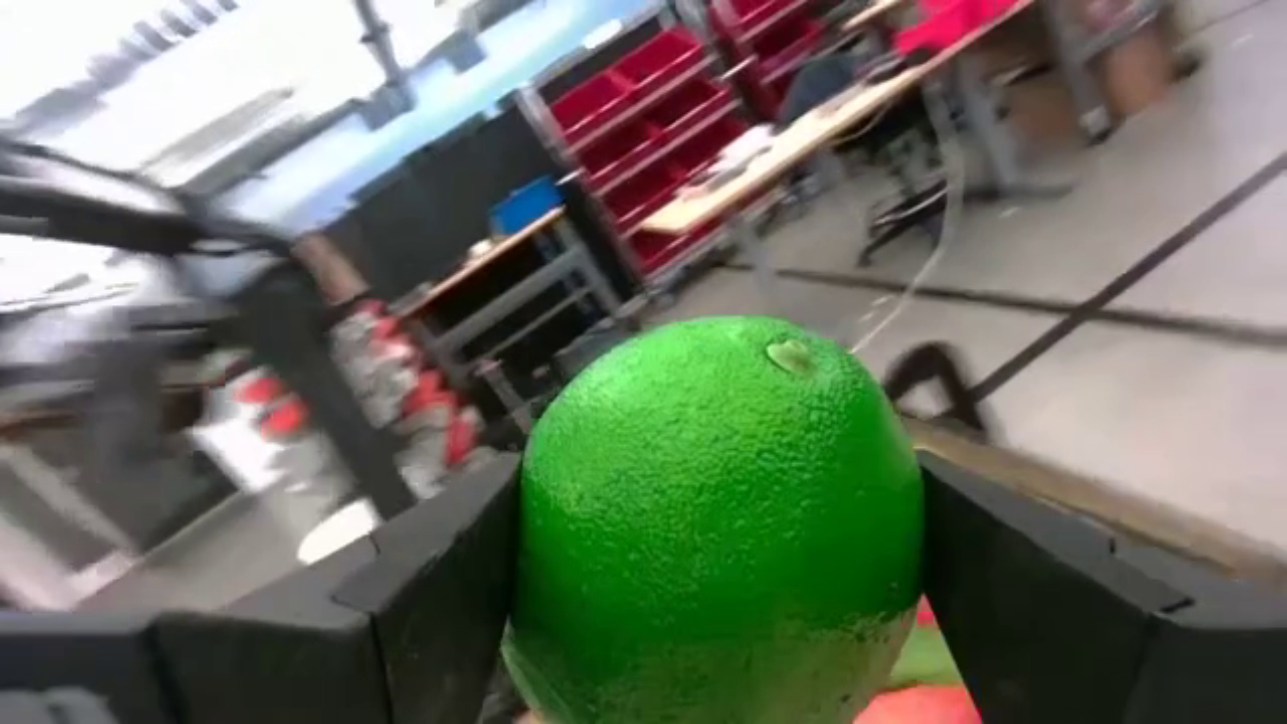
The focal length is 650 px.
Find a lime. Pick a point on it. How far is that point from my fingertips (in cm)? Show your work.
Where the fingertips would meet: pixel (708, 476), depth ≈ 10.9 cm
Lime: pixel (716, 501), depth ≈ 7.9 cm
Ahead = object depth - fingertip depth = 7.9 - 10.9 = -3.0 cm
Right of the fingertips ≈ -0.2 cm
Down from the fingertips ≈ -0.2 cm
Total distance = sqrt(ahead^2 + right^2 + down^2) = sqrt((-3.0)^2 + (-0.2)^2 + (-0.2)^2) = 3.0 cm
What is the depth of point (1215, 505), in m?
1.225
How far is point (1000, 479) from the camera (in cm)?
42.7
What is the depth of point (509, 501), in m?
0.093
